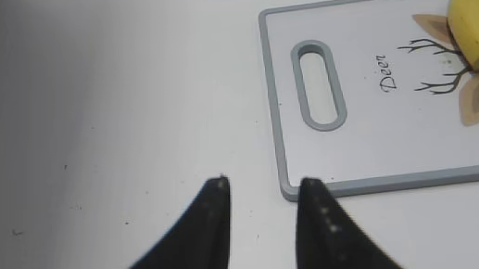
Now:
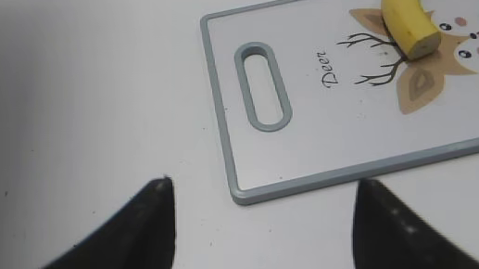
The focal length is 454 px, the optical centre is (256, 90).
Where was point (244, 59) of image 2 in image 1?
[300, 57]
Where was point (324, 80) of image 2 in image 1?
[382, 84]
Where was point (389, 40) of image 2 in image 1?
[454, 48]
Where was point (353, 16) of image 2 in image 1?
[416, 21]
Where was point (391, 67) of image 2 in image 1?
[454, 76]
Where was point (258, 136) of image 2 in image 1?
[312, 134]
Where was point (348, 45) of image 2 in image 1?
[410, 51]
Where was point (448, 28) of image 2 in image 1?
out of view
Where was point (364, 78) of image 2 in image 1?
[425, 85]
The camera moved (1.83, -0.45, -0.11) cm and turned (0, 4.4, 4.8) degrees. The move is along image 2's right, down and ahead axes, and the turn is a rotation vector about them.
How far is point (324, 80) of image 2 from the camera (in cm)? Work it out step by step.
Match in image 1: (382, 84)
Lens distortion: small
Corrected for the turn = (382, 84) rotated by (0, -4.4, -4.8) degrees = (344, 75)
Shift in x = 344 - 324 = 20 px
Pixels from centre = 344 - 256 = 88 px
Depth = (focal length * move right - pixels from centre * move ahead) / shift = (454 * 1.83 - 88 * (-0.11)) / 20 = (830.82 - (-9.68)) / 20 = 840.5 / 20 = 42.0 cm
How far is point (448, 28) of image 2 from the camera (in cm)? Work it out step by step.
Match in image 1: out of view, so can't triangulate
Depth by eye ~ 45.4 cm
